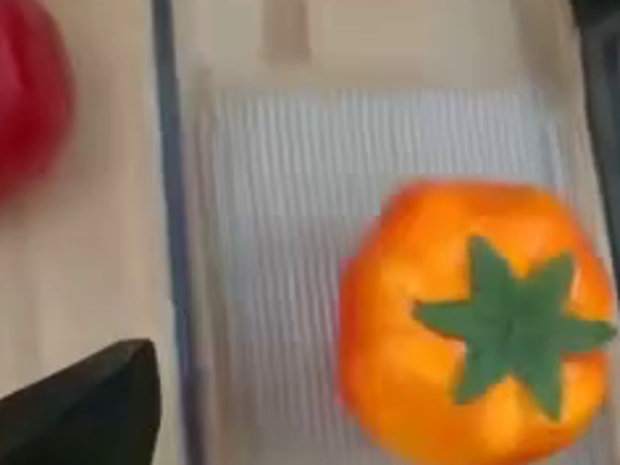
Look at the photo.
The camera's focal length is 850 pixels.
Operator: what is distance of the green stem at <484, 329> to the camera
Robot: 201 mm
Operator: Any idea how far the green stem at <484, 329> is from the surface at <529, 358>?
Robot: 13 mm
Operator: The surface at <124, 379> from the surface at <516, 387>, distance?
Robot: 127 mm
